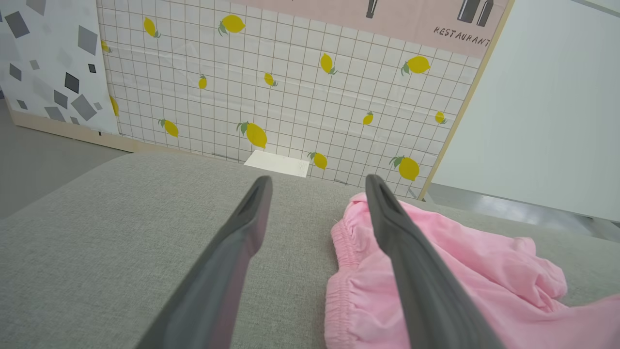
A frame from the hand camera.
Q1. Quick sanity check: the point at (59,324) more than 2.5 inches out from the camera?
A1. Yes

Q2. What is the depth value of the point at (116,335)? A rough figure will do. Use a full sentence.
A2. The camera is separated from the point at (116,335) by 6 inches.

Q3. How far does the camera sit from the point at (269,281)? A rough figure will do. Use a full sentence.
A3. The z-distance from the camera to the point at (269,281) is 8 inches.

